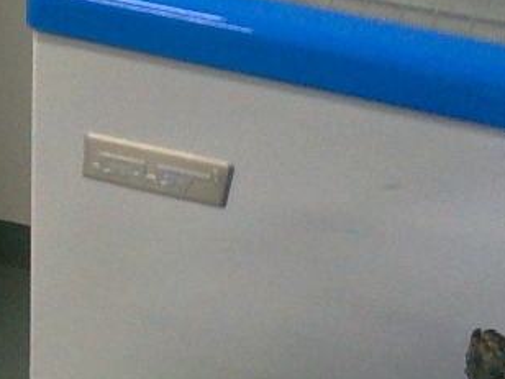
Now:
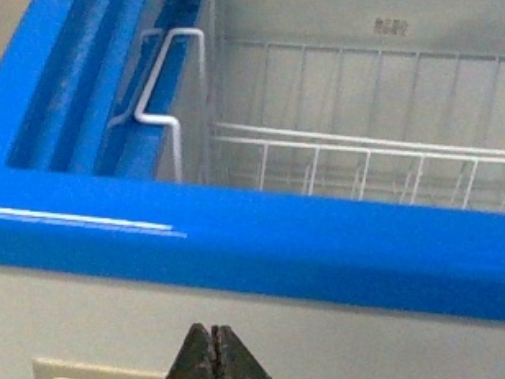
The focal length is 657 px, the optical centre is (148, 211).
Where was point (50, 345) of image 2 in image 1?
[105, 120]
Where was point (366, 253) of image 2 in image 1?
[367, 50]
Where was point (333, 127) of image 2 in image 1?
hidden
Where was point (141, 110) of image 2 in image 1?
out of view
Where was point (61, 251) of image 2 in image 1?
[131, 29]
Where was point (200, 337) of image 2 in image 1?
on the gripper
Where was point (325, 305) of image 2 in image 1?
[329, 98]
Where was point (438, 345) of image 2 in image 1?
[412, 143]
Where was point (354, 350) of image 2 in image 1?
[347, 142]
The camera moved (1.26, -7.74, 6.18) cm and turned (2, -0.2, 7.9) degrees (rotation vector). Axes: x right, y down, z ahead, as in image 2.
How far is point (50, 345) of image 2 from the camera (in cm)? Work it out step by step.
Match in image 1: (105, 120)
Lens distortion: small
Corrected for the turn = (105, 120) rotated by (-2, 0.2, -7.9) degrees = (97, 150)
Parallax in y = 150 − 345 = -195 px
Pixels from centre = 150 − 211 = -61 px
Depth = (focal length × move down − pixels from centre × move ahead) ÷ parallax = (657 × (-7.74) − (-61) × 6.18) ÷ (-195) = (-5085.18 − (-376.98)) ÷ (-195) = -4708.2 ÷ (-195) = 24.1 cm
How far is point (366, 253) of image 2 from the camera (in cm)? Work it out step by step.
Match in image 1: (367, 50)
Lens distortion: small
Corrected for the turn = (367, 50) rotated by (-2, 0.2, -7.9) degrees = (345, 45)
Parallax in y = 45 − 253 = -208 px
Pixels from centre = 45 − 211 = -166 px
Depth = (focal length × move down − pixels from centre × move ahead) ÷ parallax = (657 × (-7.74) − (-166) × 6.18) ÷ (-208) = (-5085.18 − (-1025.88)) ÷ (-208) = -4059.3 ÷ (-208) = 19.5 cm
